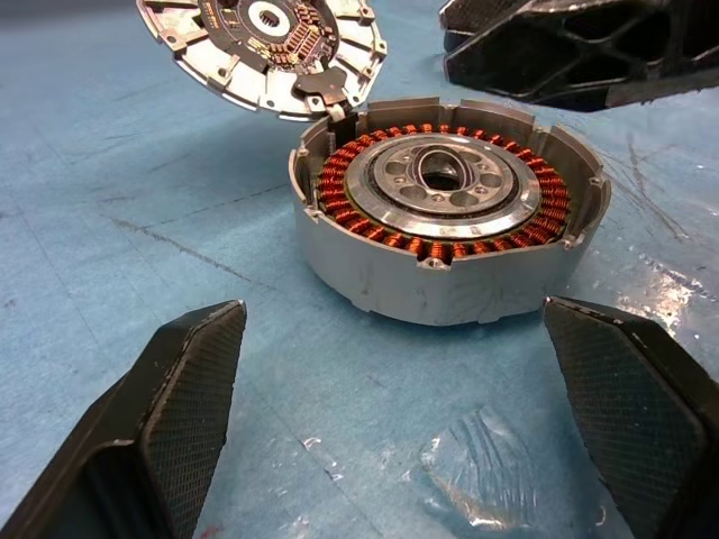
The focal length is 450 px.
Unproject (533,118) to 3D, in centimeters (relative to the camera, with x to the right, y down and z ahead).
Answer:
(6.2, -5.6, 15.7)

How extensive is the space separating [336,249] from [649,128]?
20.8 centimetres

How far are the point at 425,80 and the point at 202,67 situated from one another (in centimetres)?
16.7

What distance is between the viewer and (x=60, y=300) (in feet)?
0.441

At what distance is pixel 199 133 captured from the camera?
0.705 ft

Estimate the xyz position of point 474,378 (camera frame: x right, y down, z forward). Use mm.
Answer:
(31, 28, 118)

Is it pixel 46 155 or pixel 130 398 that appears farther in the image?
pixel 46 155

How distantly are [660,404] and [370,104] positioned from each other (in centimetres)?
13.8

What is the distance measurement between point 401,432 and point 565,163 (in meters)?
0.105

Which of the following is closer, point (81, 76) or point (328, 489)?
point (328, 489)

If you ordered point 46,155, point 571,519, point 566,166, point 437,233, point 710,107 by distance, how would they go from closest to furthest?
point 571,519, point 437,233, point 566,166, point 46,155, point 710,107

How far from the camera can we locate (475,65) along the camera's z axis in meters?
0.095

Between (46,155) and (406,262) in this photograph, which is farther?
(46,155)

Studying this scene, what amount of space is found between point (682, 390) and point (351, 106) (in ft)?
0.449

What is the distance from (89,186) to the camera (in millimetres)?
180

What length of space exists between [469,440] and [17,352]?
0.124 m

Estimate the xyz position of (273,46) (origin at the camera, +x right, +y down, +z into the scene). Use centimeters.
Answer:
(-3.2, -8.3, 15.9)

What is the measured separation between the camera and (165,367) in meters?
0.068

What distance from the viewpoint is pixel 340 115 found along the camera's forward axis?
0.520 feet

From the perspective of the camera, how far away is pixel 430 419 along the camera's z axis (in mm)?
109

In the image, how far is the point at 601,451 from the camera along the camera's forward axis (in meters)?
0.079

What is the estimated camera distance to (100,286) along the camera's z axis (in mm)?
139

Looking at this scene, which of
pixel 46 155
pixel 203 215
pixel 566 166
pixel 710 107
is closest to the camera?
pixel 566 166
